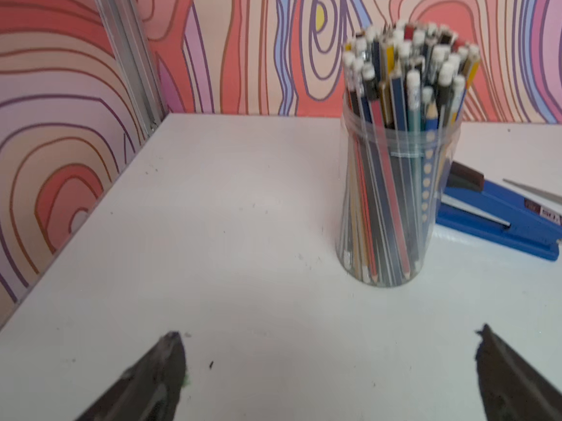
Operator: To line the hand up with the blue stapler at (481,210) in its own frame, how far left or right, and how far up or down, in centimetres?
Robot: Right 15.6 centimetres, down 9.8 centimetres.
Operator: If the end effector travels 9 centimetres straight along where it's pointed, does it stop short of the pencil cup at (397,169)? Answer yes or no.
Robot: Yes.
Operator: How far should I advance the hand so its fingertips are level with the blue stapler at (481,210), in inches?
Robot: 8.4 inches.
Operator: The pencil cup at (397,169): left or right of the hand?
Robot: Right.
